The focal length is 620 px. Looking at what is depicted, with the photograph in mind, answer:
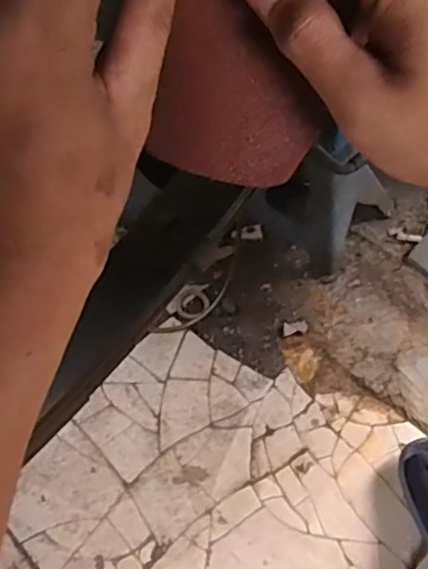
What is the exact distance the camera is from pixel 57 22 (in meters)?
0.144

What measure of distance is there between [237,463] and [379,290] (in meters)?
0.306

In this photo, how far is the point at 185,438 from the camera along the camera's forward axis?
736 millimetres

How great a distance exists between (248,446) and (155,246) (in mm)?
302

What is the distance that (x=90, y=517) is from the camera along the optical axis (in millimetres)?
689

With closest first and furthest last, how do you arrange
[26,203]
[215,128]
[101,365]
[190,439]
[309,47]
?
[26,203] → [309,47] → [215,128] → [101,365] → [190,439]

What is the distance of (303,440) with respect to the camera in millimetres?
732

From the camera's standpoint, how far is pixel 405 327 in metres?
0.814

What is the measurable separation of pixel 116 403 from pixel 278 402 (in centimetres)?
19.5

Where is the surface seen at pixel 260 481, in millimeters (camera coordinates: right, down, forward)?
(52, 222, 706)

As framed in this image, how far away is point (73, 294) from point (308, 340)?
65.1 centimetres

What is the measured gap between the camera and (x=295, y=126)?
0.754ft

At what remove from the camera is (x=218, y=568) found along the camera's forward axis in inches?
25.85

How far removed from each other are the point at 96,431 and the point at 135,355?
10.6cm

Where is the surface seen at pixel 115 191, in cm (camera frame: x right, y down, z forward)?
(-2.9, -2.7, 18.1)

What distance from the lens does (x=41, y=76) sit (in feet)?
0.484

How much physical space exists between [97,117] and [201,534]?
23.61 inches

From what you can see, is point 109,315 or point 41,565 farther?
point 41,565

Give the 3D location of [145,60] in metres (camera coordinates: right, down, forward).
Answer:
(-0.021, -0.068, 0.184)

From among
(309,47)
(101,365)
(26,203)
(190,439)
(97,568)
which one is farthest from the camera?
(190,439)

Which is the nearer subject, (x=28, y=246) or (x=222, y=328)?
(x=28, y=246)

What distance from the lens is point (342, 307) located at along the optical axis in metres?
0.831

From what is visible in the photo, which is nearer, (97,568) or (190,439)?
(97,568)
